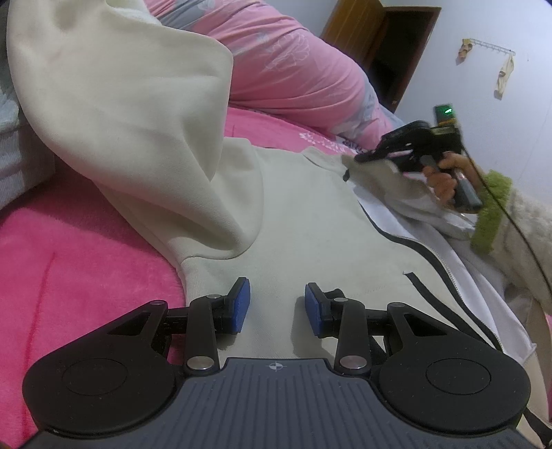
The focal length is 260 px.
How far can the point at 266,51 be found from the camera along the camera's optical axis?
1.643 feet

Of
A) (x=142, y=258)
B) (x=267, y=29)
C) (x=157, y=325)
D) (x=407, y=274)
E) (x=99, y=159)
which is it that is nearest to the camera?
(x=157, y=325)

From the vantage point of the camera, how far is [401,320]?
77 mm

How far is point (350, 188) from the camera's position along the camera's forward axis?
0.37m

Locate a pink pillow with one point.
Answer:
(293, 69)

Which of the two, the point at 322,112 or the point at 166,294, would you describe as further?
the point at 322,112

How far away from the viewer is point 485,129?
1195 mm

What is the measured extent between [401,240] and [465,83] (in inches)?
75.58

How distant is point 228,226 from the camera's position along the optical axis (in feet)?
0.52

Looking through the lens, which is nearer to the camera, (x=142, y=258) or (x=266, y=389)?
(x=266, y=389)

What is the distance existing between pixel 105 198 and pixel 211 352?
6.06 inches

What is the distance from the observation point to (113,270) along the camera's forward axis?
11.9cm

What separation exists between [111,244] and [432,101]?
7.227 ft

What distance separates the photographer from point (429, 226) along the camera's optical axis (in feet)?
1.19

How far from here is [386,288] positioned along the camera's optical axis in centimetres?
19.2

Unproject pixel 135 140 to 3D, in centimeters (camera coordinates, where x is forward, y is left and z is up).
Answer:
(12.4, 8.2, 4.8)

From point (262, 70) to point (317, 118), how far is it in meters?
0.24

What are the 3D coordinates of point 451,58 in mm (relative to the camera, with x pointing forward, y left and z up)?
(1381, -1388, 1328)
